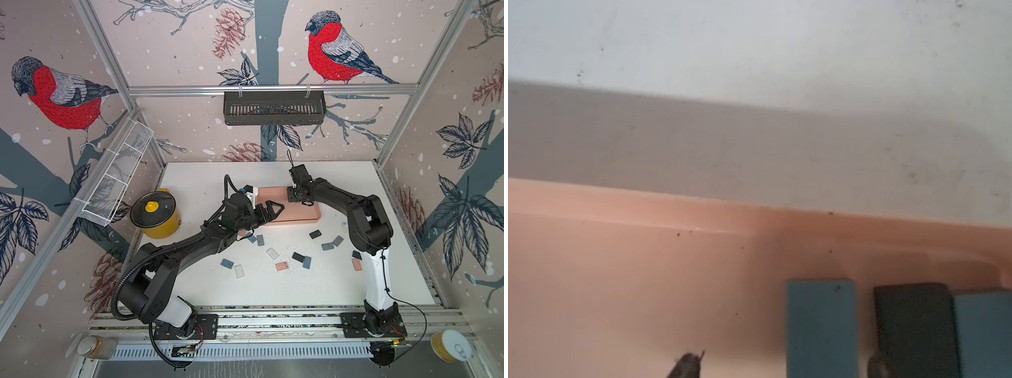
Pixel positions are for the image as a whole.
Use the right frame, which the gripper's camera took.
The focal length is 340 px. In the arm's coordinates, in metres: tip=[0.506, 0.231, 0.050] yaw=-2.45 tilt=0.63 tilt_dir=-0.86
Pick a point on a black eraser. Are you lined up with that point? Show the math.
Black eraser: pixel (914, 334)
Spot straight below the gripper: (787, 350)
Offset right in the image ≈ 0.044 m
Offset up in the image ≈ 0.006 m
Image right, in the arm's axes = (cos(yaw), sin(yaw)) = (cos(-2.45), sin(-2.45)) = (-0.770, -0.638)
Image up, in the arm's axes = (-sin(yaw), cos(yaw)) = (0.638, -0.770)
Move = offset right · image right + offset up · image up = 0.044 · (-0.770, -0.638) + 0.006 · (0.638, -0.770) = (-0.030, -0.033) m
Goal = tip + move = (0.506, 0.231) + (-0.030, -0.033) = (0.476, 0.198) m
Length of the move = √((-0.030)² + (-0.033)²) = 0.045 m
Lined up (within 0.02 m)? 0.045 ≥ 0.02, so no
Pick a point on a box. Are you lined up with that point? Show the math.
Box: pixel (513, 298)
Spot straight below the gripper: (787, 350)
Offset right in the image ≈ -0.103 m
Offset up in the image ≈ 0.014 m
Image right, in the arm's axes = (cos(yaw), sin(yaw)) = (cos(-2.45), sin(-2.45)) = (-0.770, -0.638)
Image up, in the arm's axes = (-sin(yaw), cos(yaw)) = (0.638, -0.770)
Move = offset right · image right + offset up · image up = -0.103 · (-0.770, -0.638) + 0.014 · (0.638, -0.770) = (0.088, 0.055) m
Goal = tip + move = (0.506, 0.231) + (0.088, 0.055) = (0.594, 0.286) m
Length of the move = √(0.088² + 0.055²) = 0.104 m
Lined up (within 0.02 m)? 0.104 ≥ 0.02, so no
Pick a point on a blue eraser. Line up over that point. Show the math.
Blue eraser: pixel (821, 354)
Spot straight below the gripper: (787, 350)
Offset right in the image ≈ 0.012 m
Offset up in the image ≈ -0.002 m
Image right, in the arm's axes = (cos(yaw), sin(yaw)) = (cos(-2.45), sin(-2.45)) = (-0.770, -0.638)
Image up, in the arm's axes = (-sin(yaw), cos(yaw)) = (0.638, -0.770)
Move = offset right · image right + offset up · image up = 0.012 · (-0.770, -0.638) + (-0.002) · (0.638, -0.770) = (-0.011, -0.006) m
Goal = tip + move = (0.506, 0.231) + (-0.011, -0.006) = (0.495, 0.225) m
Length of the move = √((-0.011)² + (-0.006)²) = 0.013 m
Lined up to begin with (within 0.02 m)? 0.013 < 0.02, so yes
